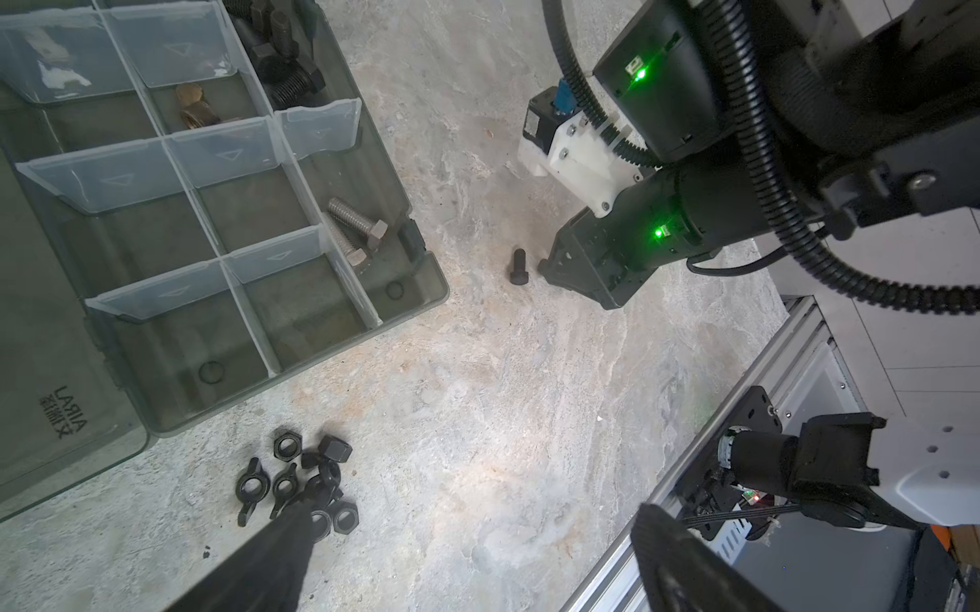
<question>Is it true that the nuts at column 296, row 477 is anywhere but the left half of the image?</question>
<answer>no</answer>
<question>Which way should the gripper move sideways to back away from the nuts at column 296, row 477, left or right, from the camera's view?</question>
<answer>right</answer>
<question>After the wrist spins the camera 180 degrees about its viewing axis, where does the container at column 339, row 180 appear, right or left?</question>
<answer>right</answer>
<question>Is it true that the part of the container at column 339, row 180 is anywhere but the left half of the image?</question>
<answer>no</answer>
